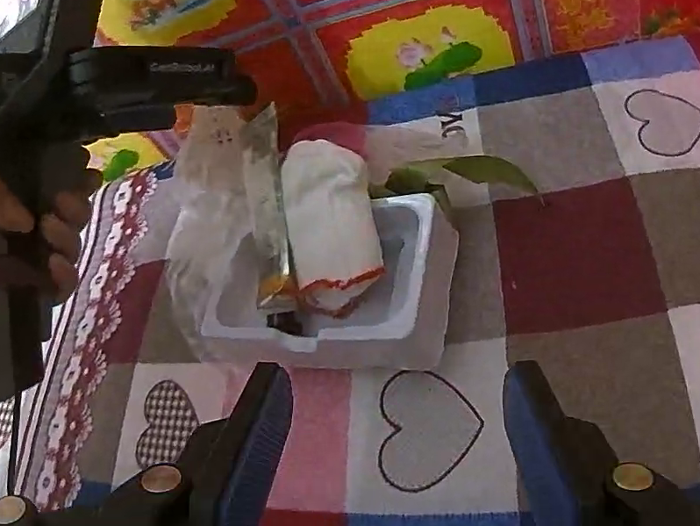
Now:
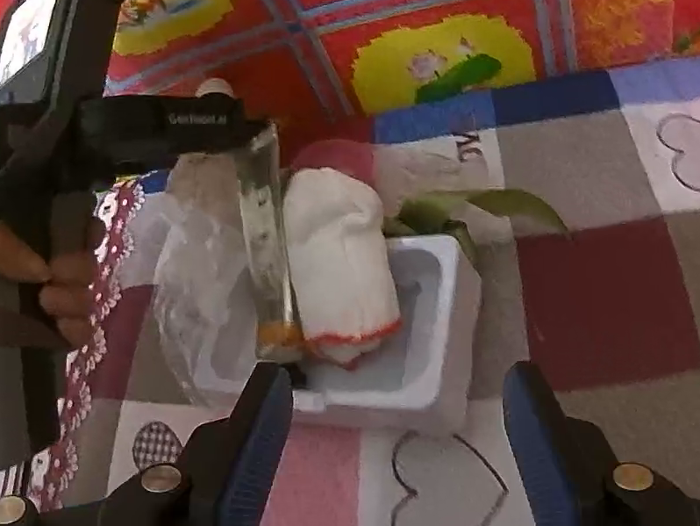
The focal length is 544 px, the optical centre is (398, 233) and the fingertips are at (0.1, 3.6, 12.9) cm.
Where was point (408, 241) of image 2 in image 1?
[391, 200]
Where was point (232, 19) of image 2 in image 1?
[237, 16]
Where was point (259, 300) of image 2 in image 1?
[260, 259]
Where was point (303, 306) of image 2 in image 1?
[297, 258]
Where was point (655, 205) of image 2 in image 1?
[621, 169]
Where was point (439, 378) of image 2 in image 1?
[416, 315]
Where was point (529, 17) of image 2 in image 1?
[504, 6]
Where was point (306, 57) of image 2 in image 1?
[304, 49]
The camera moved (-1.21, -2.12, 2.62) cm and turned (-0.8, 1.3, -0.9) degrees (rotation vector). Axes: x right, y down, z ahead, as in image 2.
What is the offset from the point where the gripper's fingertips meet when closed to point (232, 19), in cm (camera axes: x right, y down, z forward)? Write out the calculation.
Same point in image 1: (237, 16)
Lens distortion: too large to triangulate
Depth by eye ≈ 27.8 cm
Right of the camera ≈ -9.3 cm
Down from the camera ≈ -12.0 cm
From the fingertips = (right, down, depth) - fingertips = (-9.3, -12.0, 27.8) - (0.1, 3.6, 12.9) = (-9.4, -15.6, 14.9) cm
Between the fingers? no
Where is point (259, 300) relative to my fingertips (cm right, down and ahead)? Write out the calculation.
Same point in image 1: (260, 259)
Lens distortion: small
Without the rotation = (260, 259) rotated by (0.8, -1.3, 0.9) degrees = (247, 249)
Shift in y = 249 - 300 = -51 px
Pixels from centre = 249 - 233 = 16 px
Depth = (focal length * move down - pixels from centre * move ahead) / shift = (544 * (-2.12) - 16 * 2.62) / (-51) = (-1153.28 - 41.92) / (-51) = -1195.2 / (-51) = 23.4 cm
Right of the camera ≈ -6.1 cm
Down from the camera ≈ 3.0 cm
From the fingertips = (right, down, depth) - fingertips = (-6.1, 3.0, 23.4) - (0.1, 3.6, 12.9) = (-6.2, -0.6, 10.5) cm
Between the fingers? no
